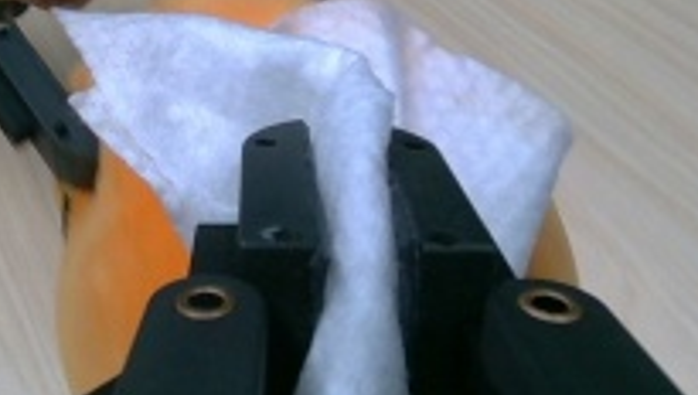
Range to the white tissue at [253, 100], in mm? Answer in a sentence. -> The white tissue at [253, 100] sits about 117 millimetres away.
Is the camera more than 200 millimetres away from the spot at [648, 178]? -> yes
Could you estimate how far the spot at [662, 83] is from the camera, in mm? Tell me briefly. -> Looks like 298 millimetres.
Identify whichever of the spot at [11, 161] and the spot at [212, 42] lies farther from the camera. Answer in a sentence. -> The spot at [11, 161] is deeper.
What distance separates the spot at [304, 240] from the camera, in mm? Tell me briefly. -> 76 millimetres or so.
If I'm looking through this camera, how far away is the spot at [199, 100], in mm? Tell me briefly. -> About 122 millimetres.
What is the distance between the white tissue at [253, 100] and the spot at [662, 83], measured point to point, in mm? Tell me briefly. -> Straight line: 227 millimetres.
